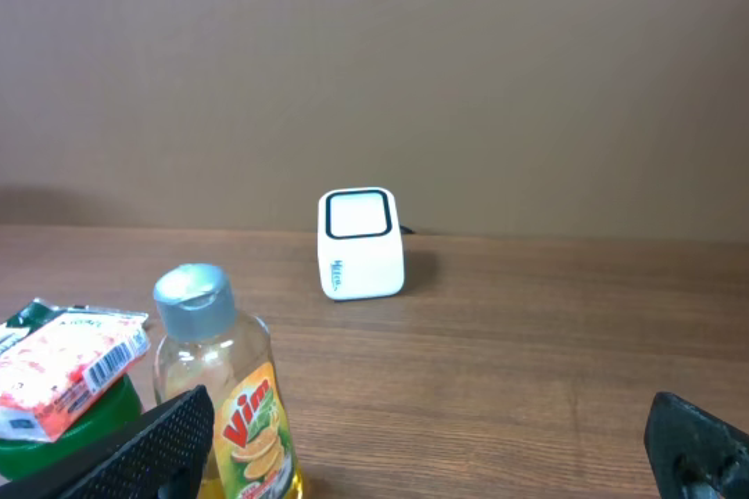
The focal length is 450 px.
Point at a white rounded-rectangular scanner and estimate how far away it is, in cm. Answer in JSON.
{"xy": [358, 226], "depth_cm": 49.9}
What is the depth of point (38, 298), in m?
0.510
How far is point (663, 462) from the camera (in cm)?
8.8
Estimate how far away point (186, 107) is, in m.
0.607
